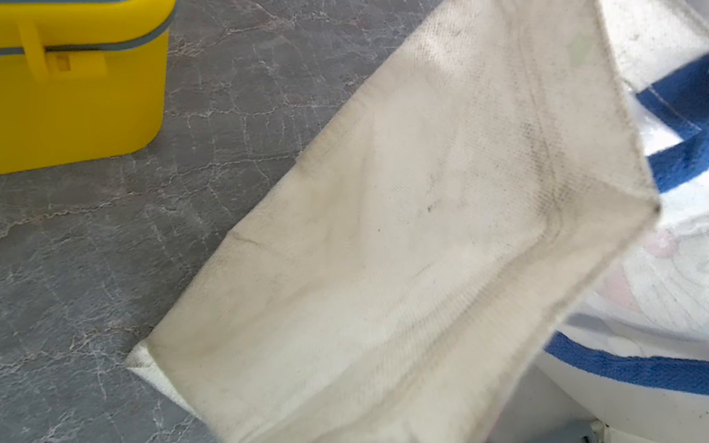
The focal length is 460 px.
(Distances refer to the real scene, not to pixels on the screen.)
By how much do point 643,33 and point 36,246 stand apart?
0.266 meters

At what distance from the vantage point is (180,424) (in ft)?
0.851

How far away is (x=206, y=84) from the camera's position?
279 millimetres

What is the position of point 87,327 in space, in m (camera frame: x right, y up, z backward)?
(-0.125, -0.045, -0.249)

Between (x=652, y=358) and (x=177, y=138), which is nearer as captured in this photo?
(x=652, y=358)

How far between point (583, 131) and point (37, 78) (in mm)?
181

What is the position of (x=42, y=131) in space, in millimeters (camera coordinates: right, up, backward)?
(-129, 37, -212)

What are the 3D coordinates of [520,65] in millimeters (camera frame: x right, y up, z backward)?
(37, 33, -95)

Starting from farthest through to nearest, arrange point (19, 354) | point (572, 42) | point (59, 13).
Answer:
point (19, 354) → point (59, 13) → point (572, 42)

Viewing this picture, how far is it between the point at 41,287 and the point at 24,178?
1.93 inches

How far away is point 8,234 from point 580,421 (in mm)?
345

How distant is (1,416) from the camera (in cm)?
23.5

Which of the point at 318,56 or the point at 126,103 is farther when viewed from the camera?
the point at 318,56

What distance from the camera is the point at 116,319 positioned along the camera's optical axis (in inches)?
9.95

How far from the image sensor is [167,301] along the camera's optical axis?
0.859 ft

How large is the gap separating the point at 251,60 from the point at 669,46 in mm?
244

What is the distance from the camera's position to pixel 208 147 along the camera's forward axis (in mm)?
277

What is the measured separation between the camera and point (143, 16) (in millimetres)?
156

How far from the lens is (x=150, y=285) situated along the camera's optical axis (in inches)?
10.22

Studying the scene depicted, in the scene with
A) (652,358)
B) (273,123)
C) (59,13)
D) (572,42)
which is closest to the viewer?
(572,42)

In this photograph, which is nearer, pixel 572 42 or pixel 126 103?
pixel 572 42

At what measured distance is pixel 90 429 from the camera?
0.247 meters
